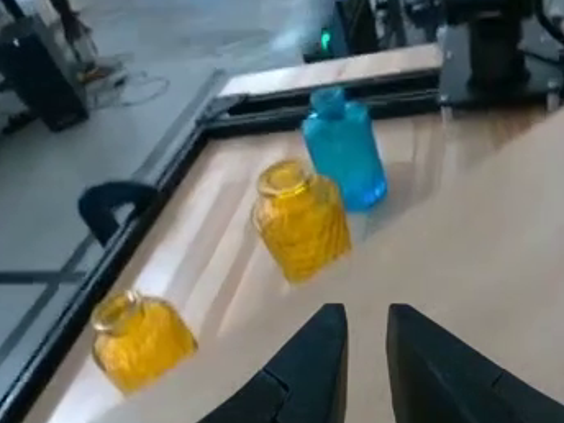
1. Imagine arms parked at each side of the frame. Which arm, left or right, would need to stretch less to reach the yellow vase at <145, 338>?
left
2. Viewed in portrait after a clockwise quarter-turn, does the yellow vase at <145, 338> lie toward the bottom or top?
top
